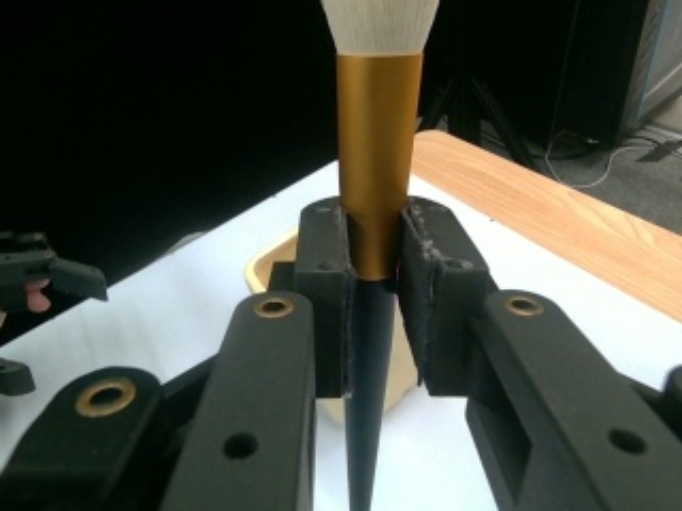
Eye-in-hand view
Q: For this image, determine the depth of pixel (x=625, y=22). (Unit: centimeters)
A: 119.5
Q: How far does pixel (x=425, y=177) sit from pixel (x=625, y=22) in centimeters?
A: 107.8
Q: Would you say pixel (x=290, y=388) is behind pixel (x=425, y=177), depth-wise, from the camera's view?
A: no
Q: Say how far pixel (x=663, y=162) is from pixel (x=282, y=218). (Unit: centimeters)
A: 145.1
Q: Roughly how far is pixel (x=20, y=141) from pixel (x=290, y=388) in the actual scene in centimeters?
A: 121.5
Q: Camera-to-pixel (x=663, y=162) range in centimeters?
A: 142.9
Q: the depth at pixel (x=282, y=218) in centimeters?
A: 48.7
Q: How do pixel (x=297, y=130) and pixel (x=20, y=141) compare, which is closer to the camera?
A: pixel (x=20, y=141)
